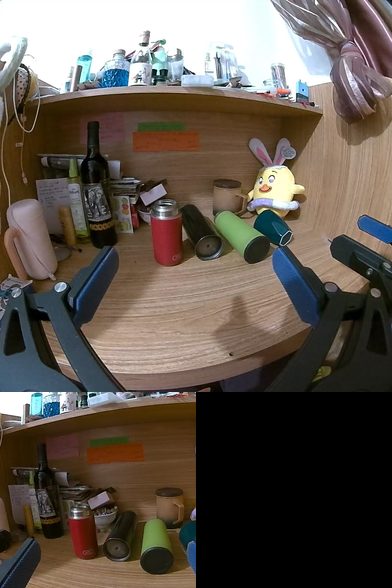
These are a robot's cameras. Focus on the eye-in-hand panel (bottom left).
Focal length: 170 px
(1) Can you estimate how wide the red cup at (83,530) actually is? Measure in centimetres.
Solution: 6.0 centimetres
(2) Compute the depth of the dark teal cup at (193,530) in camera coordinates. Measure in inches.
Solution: 14.1 inches
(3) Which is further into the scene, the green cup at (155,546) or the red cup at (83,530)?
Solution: the red cup
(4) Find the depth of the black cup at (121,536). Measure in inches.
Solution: 15.1 inches
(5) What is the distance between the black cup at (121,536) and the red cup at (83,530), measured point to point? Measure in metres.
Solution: 0.086 metres
